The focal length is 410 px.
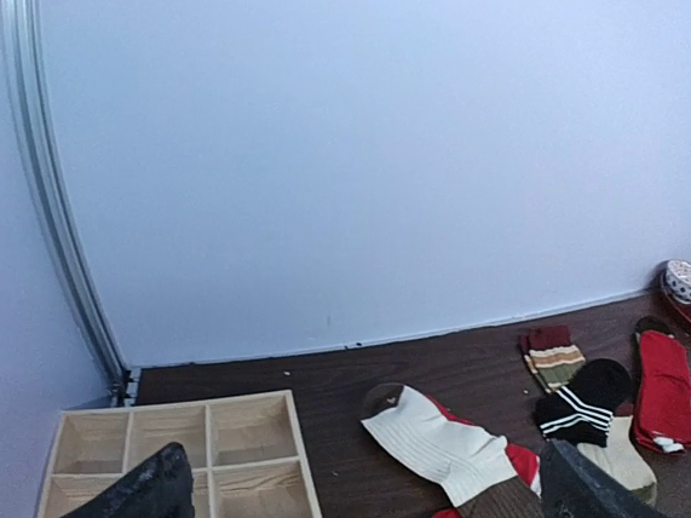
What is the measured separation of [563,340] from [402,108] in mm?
397

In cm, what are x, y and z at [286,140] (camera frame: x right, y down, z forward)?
(-6.3, -12.3, 41.2)

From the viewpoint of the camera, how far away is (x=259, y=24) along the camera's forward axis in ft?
1.136

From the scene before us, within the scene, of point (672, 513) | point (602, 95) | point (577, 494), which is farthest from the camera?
point (602, 95)

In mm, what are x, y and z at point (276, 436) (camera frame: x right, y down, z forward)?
(-77, 194, 414)

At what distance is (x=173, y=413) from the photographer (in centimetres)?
38.4

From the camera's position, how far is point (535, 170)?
19.38 inches

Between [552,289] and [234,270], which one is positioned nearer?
[234,270]

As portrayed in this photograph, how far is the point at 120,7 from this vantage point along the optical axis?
304 millimetres

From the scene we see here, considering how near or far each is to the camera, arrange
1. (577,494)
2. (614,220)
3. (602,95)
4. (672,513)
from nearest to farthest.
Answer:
1. (577,494)
2. (672,513)
3. (602,95)
4. (614,220)

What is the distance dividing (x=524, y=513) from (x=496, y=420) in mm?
134

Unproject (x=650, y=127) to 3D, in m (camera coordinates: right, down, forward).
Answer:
(0.480, -0.210, 0.496)

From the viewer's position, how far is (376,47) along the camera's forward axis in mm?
380

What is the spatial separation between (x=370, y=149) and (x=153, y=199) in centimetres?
24.6

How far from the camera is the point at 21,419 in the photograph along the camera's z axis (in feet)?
0.910

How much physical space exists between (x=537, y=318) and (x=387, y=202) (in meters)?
0.330

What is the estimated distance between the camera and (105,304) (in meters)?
0.458

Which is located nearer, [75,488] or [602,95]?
[75,488]

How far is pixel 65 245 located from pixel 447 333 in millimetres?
526

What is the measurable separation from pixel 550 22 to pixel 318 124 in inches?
12.17

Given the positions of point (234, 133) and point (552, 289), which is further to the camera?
point (552, 289)

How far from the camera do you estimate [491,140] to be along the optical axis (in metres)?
0.459

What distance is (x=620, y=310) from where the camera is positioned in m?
0.613
